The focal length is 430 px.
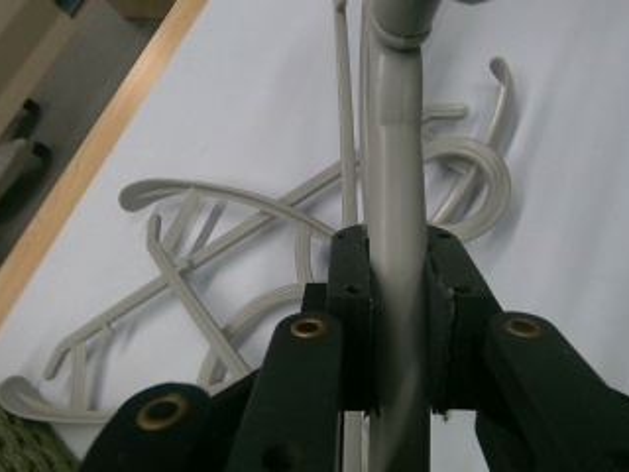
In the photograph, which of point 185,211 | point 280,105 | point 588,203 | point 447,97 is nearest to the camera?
point 588,203

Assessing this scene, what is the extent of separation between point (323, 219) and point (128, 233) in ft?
0.599

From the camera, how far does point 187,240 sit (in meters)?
0.336

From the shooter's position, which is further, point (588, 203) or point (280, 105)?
point (280, 105)

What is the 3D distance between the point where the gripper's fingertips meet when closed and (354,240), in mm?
15

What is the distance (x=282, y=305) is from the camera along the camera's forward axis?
0.898 ft

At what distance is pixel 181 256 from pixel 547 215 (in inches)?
9.99

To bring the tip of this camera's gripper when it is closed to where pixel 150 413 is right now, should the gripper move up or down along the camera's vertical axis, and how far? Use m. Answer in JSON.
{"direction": "down", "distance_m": 0.017}

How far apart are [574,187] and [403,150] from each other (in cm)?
17.4

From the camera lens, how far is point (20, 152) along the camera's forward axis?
162.6 cm

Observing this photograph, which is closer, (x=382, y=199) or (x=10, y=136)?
(x=382, y=199)

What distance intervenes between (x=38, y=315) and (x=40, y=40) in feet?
3.946

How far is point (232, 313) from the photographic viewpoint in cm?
29.1

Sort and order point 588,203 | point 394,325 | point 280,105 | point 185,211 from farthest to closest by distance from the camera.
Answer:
point 280,105 → point 185,211 → point 588,203 → point 394,325

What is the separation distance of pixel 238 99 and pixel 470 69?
197 mm

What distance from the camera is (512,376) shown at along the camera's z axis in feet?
0.197

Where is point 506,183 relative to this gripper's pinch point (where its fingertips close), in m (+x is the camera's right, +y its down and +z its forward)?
(0.082, -0.035, 0.103)

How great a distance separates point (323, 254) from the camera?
0.907 feet

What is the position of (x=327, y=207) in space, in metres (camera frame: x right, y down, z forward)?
(0.009, -0.019, 0.290)

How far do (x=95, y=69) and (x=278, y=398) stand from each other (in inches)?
82.91

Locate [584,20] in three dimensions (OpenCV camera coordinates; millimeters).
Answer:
(170, -136, 254)

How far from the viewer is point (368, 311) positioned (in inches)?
3.08

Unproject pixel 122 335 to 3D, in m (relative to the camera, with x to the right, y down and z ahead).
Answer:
(-0.142, 0.074, 0.328)

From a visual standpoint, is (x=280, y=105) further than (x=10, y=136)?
No

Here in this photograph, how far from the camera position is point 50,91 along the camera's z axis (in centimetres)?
192.4

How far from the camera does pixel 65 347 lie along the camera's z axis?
0.322m

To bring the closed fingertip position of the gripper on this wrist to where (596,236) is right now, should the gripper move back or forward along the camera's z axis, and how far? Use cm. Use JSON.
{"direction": "forward", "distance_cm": 9.3}
